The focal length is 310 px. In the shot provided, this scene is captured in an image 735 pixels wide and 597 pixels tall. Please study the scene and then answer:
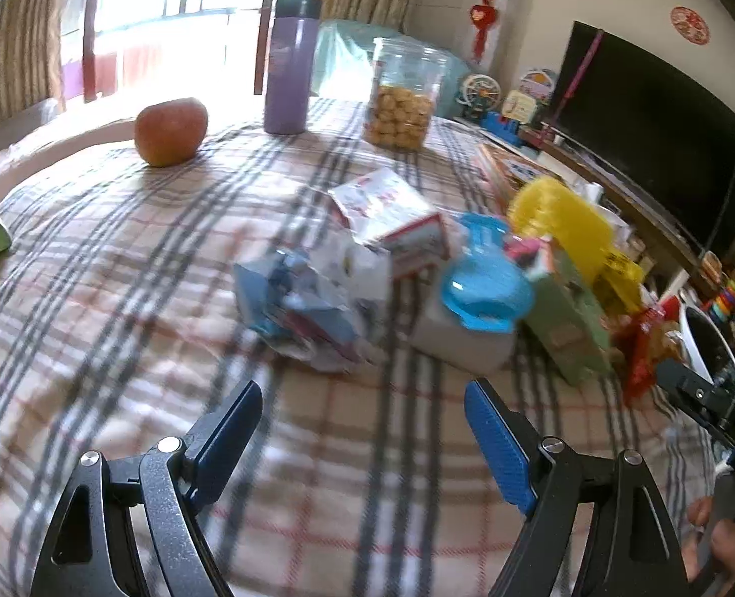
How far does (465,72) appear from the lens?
4.862 feet

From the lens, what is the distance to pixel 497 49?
4.603 ft

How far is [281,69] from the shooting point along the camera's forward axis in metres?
0.298

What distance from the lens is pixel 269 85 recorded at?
31.6cm

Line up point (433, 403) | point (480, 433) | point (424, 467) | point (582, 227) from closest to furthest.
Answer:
1. point (480, 433)
2. point (424, 467)
3. point (433, 403)
4. point (582, 227)

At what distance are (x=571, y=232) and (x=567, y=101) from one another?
5.403 feet

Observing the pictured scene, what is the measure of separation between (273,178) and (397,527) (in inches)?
10.87

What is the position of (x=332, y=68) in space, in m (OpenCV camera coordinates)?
(-0.221, -1.517, 1.633)

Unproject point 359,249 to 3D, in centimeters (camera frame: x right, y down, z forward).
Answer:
(-0.4, -2.2, 13.6)

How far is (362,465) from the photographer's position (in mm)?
120

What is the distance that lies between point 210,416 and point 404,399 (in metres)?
0.092

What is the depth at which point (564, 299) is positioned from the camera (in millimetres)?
139

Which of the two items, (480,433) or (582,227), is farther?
(582,227)

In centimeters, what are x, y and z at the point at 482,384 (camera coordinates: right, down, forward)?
(4.2, 3.1, 10.4)

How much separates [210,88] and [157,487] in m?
3.821

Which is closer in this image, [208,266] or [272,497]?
[272,497]

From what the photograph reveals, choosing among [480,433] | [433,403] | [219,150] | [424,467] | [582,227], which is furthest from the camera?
[219,150]

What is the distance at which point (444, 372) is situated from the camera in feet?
0.523

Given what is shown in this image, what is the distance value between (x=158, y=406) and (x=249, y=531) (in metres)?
0.069

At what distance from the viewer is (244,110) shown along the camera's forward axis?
1.398 ft

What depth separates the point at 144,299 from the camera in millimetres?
147

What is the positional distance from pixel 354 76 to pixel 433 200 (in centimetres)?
173.7

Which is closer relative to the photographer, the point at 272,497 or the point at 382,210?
the point at 272,497
